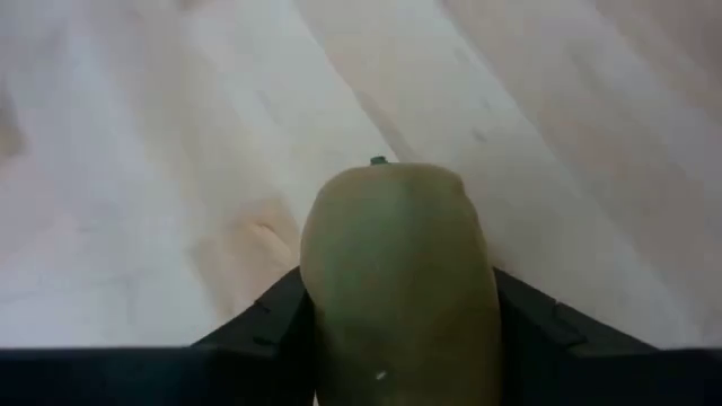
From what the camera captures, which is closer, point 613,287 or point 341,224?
point 341,224

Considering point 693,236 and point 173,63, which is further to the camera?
point 173,63

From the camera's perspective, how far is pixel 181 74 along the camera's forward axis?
0.151 meters

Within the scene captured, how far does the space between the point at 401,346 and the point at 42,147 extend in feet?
0.575

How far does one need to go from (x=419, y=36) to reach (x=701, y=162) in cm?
10.3

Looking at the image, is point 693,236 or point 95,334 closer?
point 693,236

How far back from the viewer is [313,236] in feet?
0.288

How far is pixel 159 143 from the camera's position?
5.77 inches

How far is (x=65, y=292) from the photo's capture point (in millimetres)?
141

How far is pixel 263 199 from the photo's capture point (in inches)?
5.35

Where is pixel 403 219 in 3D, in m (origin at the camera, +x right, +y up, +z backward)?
(0.008, -0.003, -0.079)

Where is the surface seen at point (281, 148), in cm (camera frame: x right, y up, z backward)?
(-3.1, 2.2, -13.8)

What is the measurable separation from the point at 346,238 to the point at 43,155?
154 millimetres

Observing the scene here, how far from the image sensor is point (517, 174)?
12.4cm

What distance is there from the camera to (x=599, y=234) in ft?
0.383

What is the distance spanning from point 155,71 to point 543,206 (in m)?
0.162

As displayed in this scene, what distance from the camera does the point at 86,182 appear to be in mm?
149

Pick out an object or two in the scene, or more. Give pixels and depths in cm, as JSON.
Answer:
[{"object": "pale green pear", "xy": [401, 283], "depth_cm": 7.5}]
